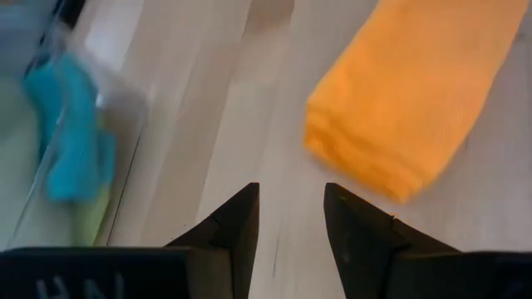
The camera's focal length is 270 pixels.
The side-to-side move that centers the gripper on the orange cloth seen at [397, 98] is 8 centimetres right.
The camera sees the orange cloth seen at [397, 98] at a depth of 18 centimetres.
